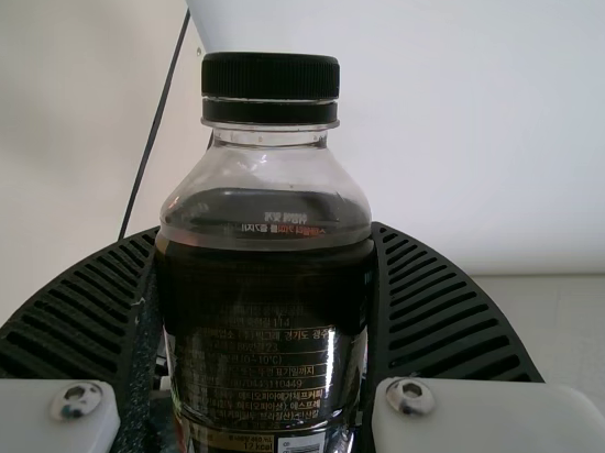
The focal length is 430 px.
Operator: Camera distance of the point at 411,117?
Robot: 0.810 metres
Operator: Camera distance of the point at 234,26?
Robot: 0.688 metres
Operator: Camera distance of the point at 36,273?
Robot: 0.444 metres
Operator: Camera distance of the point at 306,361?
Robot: 0.104 metres
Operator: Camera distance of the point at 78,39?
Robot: 0.421 metres
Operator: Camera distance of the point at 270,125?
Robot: 0.104 metres
